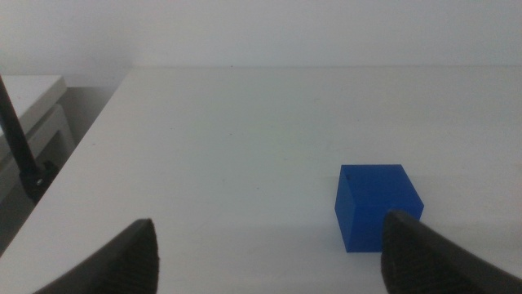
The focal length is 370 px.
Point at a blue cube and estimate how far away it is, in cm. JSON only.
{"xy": [378, 207], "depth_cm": 26.6}
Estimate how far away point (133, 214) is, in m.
0.332
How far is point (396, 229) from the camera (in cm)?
10.7
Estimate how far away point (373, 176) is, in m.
0.293
